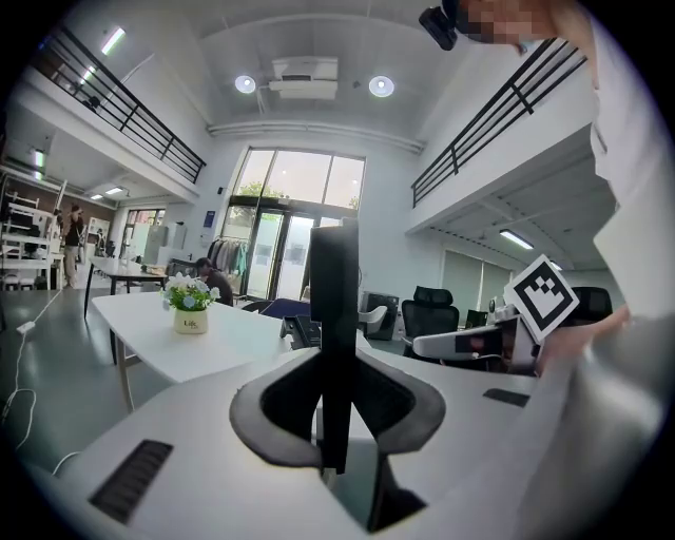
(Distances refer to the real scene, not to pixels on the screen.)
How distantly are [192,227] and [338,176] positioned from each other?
4134 mm

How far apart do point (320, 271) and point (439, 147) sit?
13.962 ft

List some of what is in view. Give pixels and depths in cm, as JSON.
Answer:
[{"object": "handset", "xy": [293, 328], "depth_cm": 51.7}]

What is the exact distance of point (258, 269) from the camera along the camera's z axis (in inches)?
146.79

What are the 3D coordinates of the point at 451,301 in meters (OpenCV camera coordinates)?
(0.993, 0.263, 1.142)

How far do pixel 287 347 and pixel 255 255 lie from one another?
3.742 metres

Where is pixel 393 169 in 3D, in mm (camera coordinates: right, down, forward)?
(1600, -2644, 3643)

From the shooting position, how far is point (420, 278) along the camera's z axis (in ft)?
11.516

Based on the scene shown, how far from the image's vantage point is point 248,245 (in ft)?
11.975

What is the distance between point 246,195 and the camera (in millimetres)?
3754

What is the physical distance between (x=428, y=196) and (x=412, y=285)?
1.970 metres

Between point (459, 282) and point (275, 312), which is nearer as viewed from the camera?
point (275, 312)

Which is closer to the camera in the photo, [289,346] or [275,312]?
[289,346]

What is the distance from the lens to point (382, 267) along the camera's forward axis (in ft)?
11.525

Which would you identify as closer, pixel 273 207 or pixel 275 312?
pixel 275 312

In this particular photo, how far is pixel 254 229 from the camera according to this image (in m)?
3.727

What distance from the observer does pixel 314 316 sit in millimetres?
94

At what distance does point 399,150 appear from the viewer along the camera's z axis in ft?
12.018
